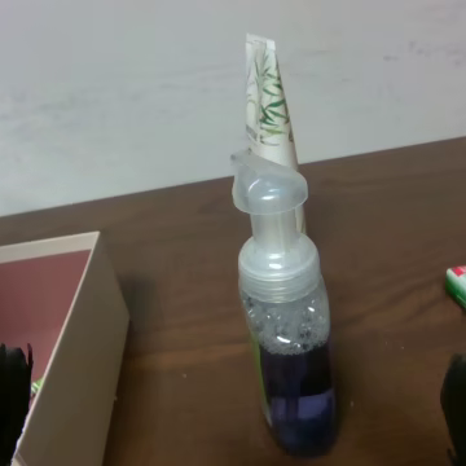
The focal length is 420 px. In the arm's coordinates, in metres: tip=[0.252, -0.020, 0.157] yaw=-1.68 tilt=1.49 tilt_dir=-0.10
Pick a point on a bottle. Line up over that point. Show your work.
Bottle: pixel (280, 273)
Where the gripper would land: below the image
Offset right in the image: about 0.014 m
Offset up in the image: about 0.093 m
Image right, in the arm's axes = (cos(yaw), sin(yaw)) = (cos(-1.68), sin(-1.68)) = (-0.109, -0.994)
Image up, in the arm's axes = (-sin(yaw), cos(yaw)) = (0.994, -0.109)
Move = offset right * image right + offset up * image up = 0.014 * (-0.109, -0.994) + 0.093 * (0.994, -0.109) = (0.091, -0.024) m
Target = tip + move = (0.252, -0.020) + (0.091, -0.024) = (0.343, -0.044) m
Distance to move = sqrt(0.091^2 + (-0.024)^2) = 0.094 m
Lined up to begin with (within 0.02 m)? 0.094 >= 0.02, so no
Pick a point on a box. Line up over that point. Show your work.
Box: pixel (23, 293)
Where the gripper would land: below the image
Offset right in the image: about -0.201 m
Offset up in the image: about 0.214 m
Image right, in the arm's axes = (cos(yaw), sin(yaw)) = (cos(-1.68), sin(-1.68)) = (-0.109, -0.994)
Image up, in the arm's axes = (-sin(yaw), cos(yaw)) = (0.994, -0.109)
Move = offset right * image right + offset up * image up = -0.201 * (-0.109, -0.994) + 0.214 * (0.994, -0.109) = (0.235, 0.176) m
Target = tip + move = (0.252, -0.020) + (0.235, 0.176) = (0.487, 0.156) m
Distance to move = sqrt(0.235^2 + 0.176^2) = 0.294 m
Lined up to begin with (within 0.02 m)? 0.294 >= 0.02, so no
